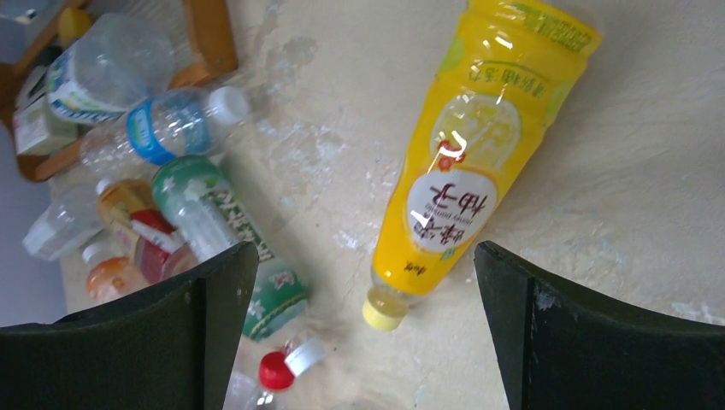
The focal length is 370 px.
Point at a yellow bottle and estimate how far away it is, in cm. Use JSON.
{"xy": [521, 46], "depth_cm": 15.7}
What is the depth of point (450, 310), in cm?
26.5
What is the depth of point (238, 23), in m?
0.343
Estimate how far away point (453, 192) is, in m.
0.190
